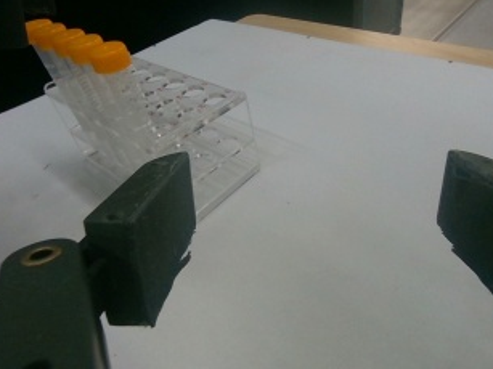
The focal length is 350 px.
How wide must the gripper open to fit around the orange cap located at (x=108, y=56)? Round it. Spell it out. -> Two centimetres
